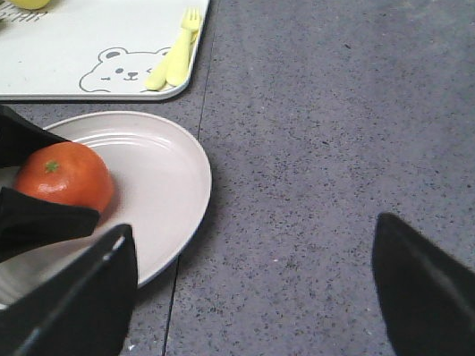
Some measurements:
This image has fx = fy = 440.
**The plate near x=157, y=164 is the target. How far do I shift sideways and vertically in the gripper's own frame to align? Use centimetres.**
8.9cm to the left, then 9.6cm down.

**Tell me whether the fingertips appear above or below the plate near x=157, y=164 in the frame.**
Below.

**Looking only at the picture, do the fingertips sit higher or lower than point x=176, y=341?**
Higher.

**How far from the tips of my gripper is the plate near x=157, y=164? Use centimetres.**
29.4cm.

